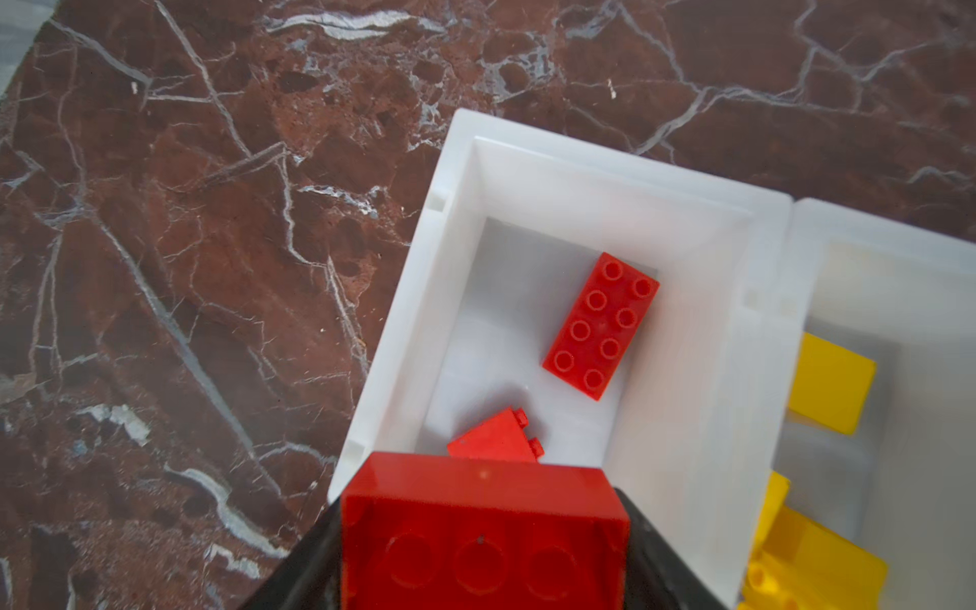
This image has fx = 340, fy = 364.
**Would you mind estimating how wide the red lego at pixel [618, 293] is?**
In reality, the red lego at pixel [618, 293] is 3.2 cm wide.

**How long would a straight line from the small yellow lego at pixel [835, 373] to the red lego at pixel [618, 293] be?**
Measured point to point, the small yellow lego at pixel [835, 373] and the red lego at pixel [618, 293] are 9.2 cm apart.

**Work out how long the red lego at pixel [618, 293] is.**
The estimate for the length of the red lego at pixel [618, 293] is 6.3 cm.

